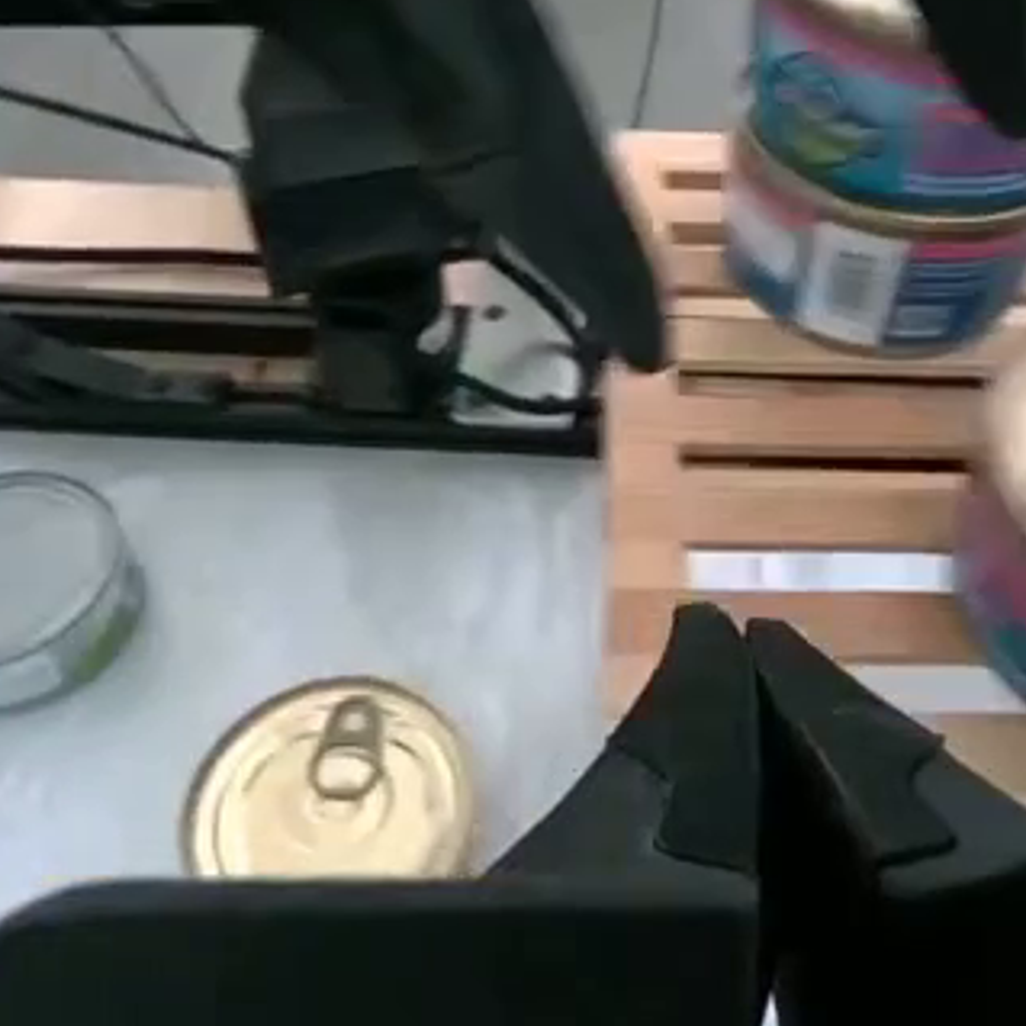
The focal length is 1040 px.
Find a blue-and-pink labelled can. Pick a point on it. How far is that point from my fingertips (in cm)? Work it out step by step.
Where the fingertips would meet: at (743, 656), depth ~ 10.9 cm
Blue-and-pink labelled can: at (895, 284), depth ~ 22.8 cm
Forward = object depth - fingertip depth = 22.8 - 10.9 = 11.9 cm
Right of the fingertips ~ 4.5 cm
Down from the fingertips ~ -6.1 cm
Straight-line distance = sqrt(forward**2 + right**2 + down**2) = sqrt(11.9**2 + 4.5**2 + (-6.1)**2) = 14.1 cm
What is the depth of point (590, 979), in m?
0.036
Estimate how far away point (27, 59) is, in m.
0.638
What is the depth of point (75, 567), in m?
0.368
